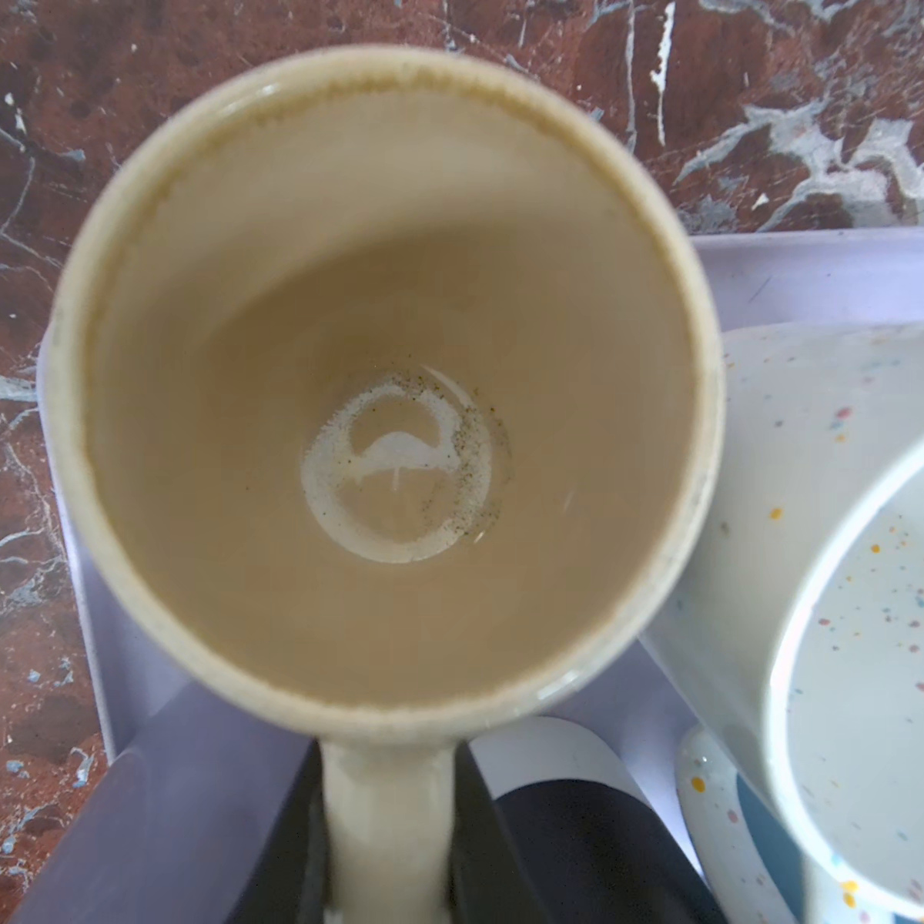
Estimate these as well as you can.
Prompt: alignment move for the speckled cup at (888, 633)?
Response: Right by 4.6 inches, up by 0.0 inches.

Prompt: How far ahead of the fingertips is the speckled cup at (888, 633), measured along the gripper's pointing direction?
Response: 1.1 inches.

